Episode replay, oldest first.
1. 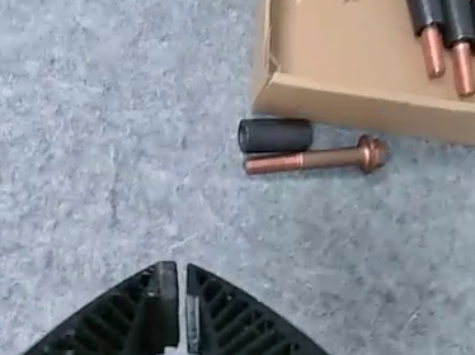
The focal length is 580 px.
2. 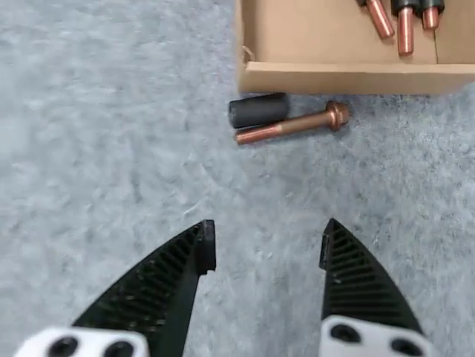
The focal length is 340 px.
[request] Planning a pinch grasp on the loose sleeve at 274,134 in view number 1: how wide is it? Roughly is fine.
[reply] Roughly 2 cm.
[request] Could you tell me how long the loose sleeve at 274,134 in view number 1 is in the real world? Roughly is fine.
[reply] Approximately 4 cm.
